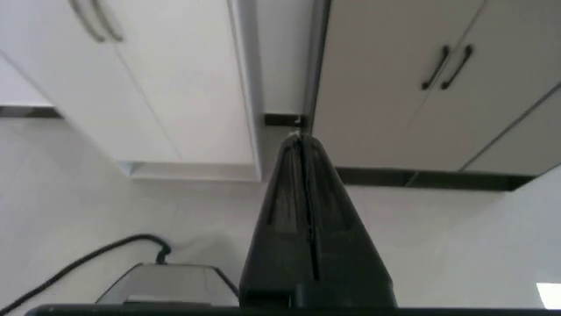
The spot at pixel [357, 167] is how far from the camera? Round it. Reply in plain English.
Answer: 120 centimetres.
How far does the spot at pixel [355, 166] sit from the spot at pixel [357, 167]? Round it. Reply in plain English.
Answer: It comes to 2 centimetres.
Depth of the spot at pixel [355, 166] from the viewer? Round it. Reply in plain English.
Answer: The depth is 118 centimetres.
